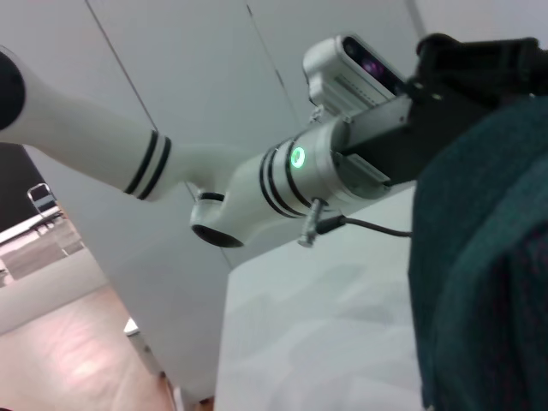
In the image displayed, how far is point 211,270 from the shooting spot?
5.220 feet

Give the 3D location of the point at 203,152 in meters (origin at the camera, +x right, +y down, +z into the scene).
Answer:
(-0.061, -0.043, 0.414)

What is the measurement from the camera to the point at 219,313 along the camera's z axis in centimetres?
164.4

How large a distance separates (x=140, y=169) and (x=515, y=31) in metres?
0.730

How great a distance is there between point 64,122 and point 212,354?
142.4cm

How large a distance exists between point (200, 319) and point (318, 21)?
95.8 centimetres

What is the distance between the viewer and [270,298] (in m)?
0.588

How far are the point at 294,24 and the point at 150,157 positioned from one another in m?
1.074

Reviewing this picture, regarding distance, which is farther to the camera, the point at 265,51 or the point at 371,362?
the point at 265,51

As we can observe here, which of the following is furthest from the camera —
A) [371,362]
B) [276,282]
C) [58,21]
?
[58,21]

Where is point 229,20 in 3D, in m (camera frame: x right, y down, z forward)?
(-0.133, -0.491, 1.367)

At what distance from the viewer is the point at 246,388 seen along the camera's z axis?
44.6 centimetres

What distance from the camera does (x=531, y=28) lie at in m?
0.814

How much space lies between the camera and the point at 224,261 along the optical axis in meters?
1.575

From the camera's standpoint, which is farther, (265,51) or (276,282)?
(265,51)

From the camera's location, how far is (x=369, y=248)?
0.605m

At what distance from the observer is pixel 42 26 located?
53.13 inches
